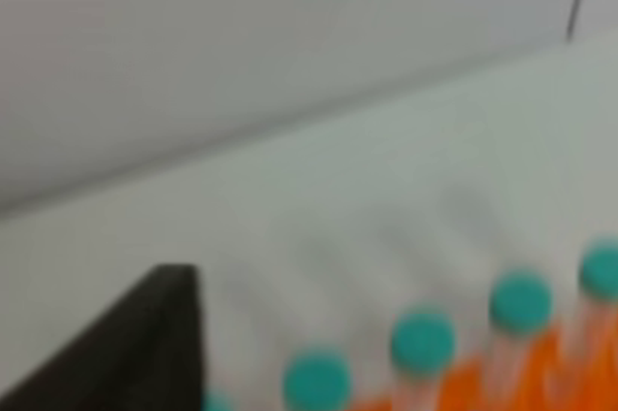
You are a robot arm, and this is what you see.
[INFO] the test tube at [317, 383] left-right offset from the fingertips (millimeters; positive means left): +28
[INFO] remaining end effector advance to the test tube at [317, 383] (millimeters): 123
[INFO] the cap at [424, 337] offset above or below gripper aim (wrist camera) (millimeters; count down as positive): +102
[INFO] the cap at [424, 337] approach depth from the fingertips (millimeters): 130
